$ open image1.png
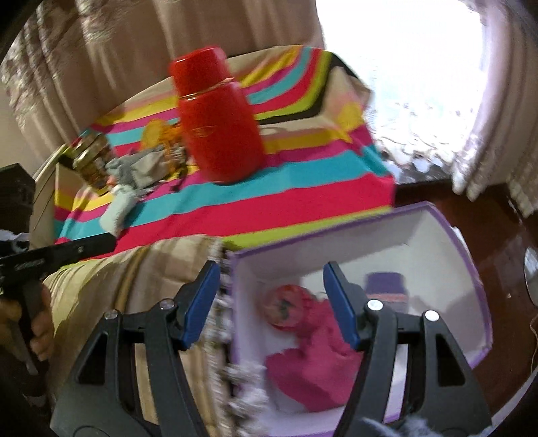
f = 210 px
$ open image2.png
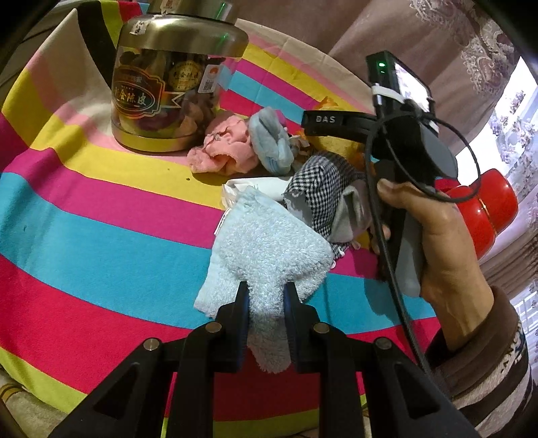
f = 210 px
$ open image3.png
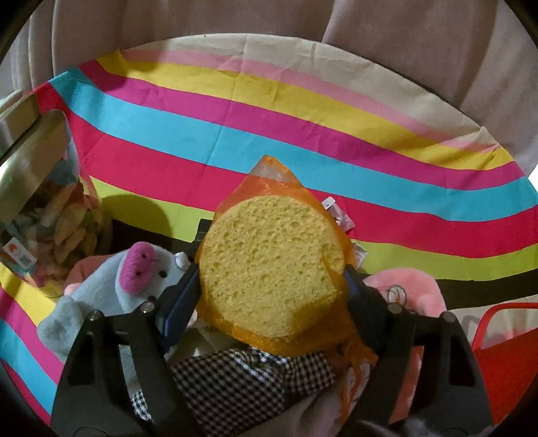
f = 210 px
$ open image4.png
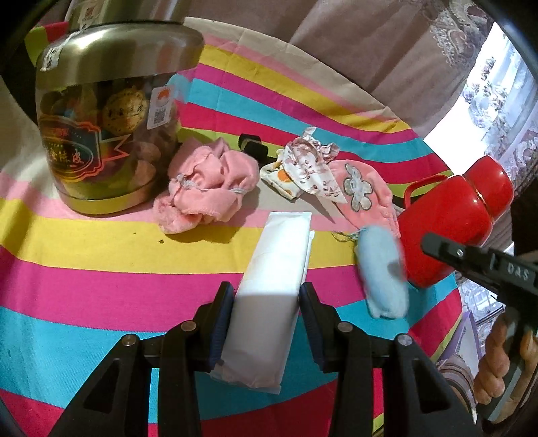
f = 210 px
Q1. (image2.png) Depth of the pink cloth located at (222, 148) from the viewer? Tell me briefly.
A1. Looks like 0.169 m.

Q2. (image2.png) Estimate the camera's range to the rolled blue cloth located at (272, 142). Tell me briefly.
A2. Close to 0.166 m.

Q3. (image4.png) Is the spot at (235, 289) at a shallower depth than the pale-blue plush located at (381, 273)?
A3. yes

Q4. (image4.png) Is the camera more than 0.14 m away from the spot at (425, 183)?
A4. yes

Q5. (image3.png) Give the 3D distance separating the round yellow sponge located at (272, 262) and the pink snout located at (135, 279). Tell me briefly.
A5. Somewhere around 0.083 m.

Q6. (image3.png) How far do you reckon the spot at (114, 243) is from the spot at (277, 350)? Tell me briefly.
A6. It comes to 0.188 m.

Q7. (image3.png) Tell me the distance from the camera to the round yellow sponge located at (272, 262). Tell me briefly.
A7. About 0.097 m.

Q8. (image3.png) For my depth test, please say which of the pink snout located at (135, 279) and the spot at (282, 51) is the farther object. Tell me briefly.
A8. Probably the spot at (282, 51).

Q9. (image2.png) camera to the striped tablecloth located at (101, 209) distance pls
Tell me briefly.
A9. Approximately 0.132 m.

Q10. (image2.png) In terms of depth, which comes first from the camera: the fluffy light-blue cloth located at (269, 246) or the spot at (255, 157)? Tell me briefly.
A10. The fluffy light-blue cloth located at (269, 246), I think.

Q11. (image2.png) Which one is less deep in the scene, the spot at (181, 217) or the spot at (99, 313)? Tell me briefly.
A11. The spot at (99, 313) is closer.

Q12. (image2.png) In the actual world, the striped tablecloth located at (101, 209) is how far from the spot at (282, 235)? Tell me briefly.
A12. Roughly 0.149 m.

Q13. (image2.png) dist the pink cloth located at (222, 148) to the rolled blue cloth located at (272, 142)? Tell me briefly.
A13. The distance is about 0.044 m.

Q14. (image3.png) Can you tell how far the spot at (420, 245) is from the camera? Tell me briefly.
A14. It's about 0.213 m away.

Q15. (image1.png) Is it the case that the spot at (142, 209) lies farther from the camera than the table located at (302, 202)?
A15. yes

